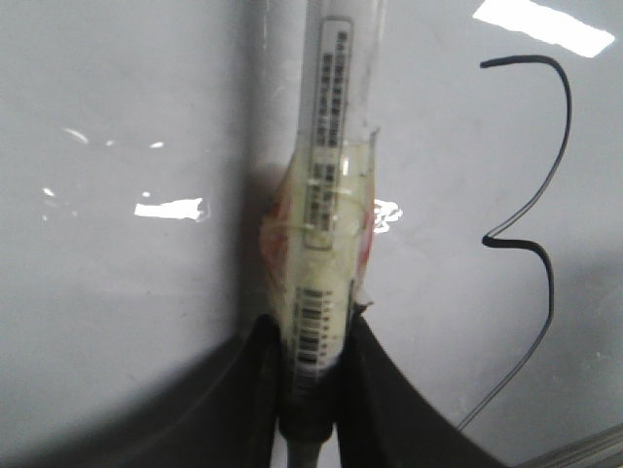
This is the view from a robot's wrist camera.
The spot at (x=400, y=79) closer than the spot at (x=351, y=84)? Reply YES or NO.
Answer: NO.
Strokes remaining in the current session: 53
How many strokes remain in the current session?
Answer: 53 strokes
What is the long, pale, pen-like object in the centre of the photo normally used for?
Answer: Writing or drawing
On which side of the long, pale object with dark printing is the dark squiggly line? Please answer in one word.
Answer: Right
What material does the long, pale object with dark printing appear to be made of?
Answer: Plastic
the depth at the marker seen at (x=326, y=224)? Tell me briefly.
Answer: 9.1 cm from the camera.
